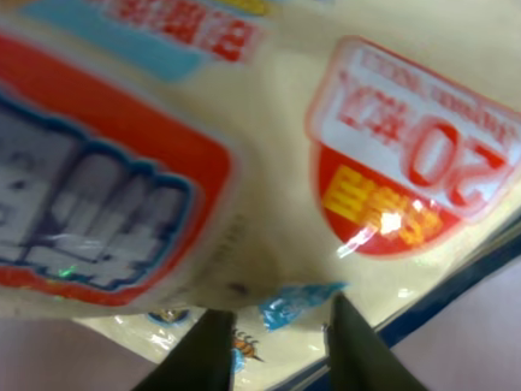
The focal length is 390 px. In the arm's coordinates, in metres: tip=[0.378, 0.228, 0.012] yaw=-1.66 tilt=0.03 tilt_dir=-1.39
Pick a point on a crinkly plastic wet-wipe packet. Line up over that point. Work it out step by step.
Crinkly plastic wet-wipe packet: at (223, 132)
Spot straight below the gripper: (278, 292)
Error right in the image ≈ -0.012 m
Error up in the image ≈ 0.043 m
Image right, in the arm's axes = (cos(yaw), sin(yaw)) = (cos(-1.66), sin(-1.66)) = (-0.089, -0.996)
Image up, in the arm's axes = (-sin(yaw), cos(yaw)) = (0.996, -0.089)
Move = error right × image right + error up × image up = -0.012 × (-0.089, -0.996) + 0.043 × (0.996, -0.089) = (0.044, 0.008) m
Target = tip + move = (0.378, 0.228) + (0.044, 0.008) = (0.422, 0.236) m
Length of the move = √(0.044² + 0.008²) = 0.045 m
Lined up already (within 0.02 m)? 0.045 ≥ 0.02, so no
